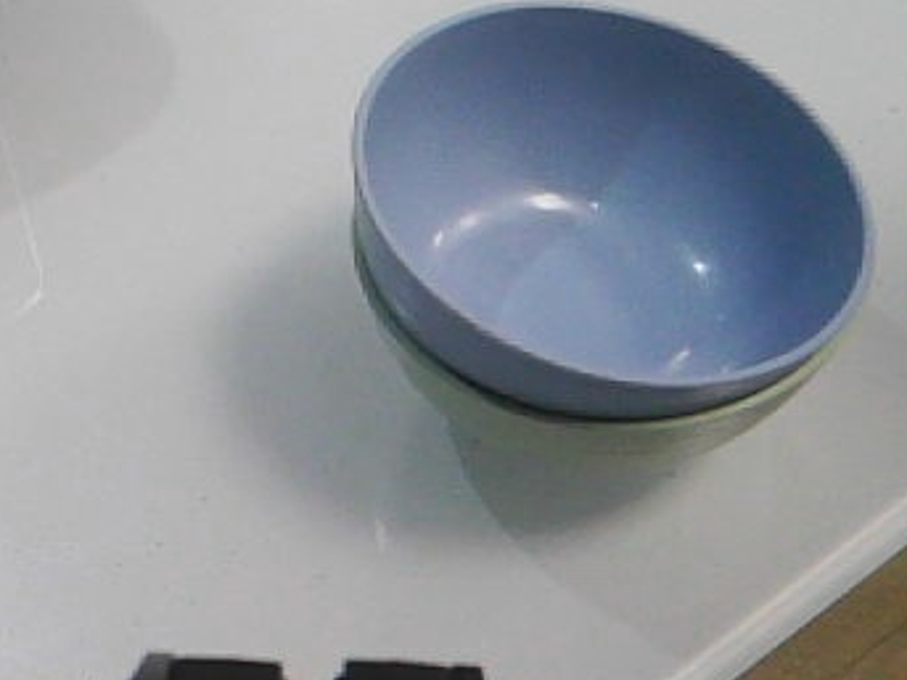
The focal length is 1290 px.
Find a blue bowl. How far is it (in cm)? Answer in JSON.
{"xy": [609, 223], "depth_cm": 38.8}
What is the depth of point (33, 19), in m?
0.49
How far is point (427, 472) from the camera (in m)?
0.37
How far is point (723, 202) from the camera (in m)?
0.38
